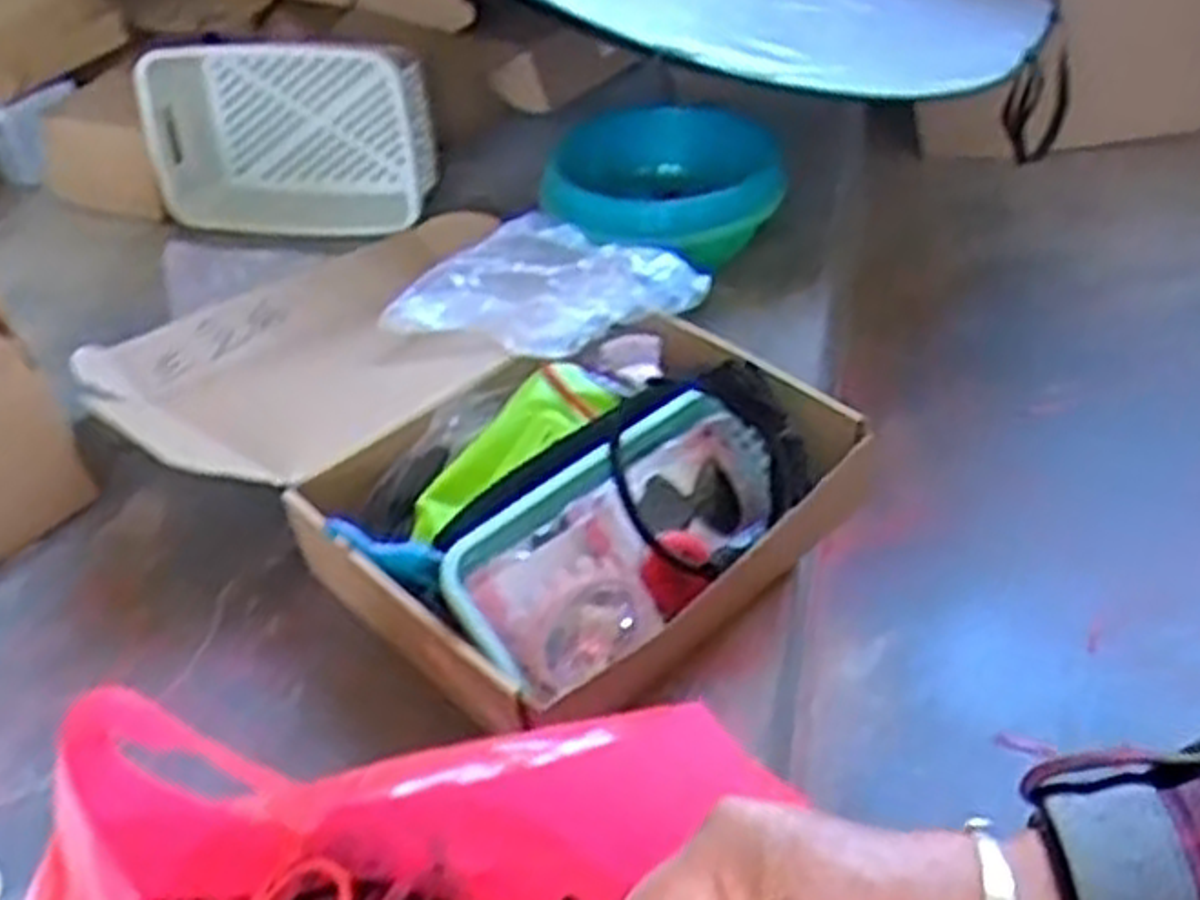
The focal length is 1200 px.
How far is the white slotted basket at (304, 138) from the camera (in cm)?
135.2
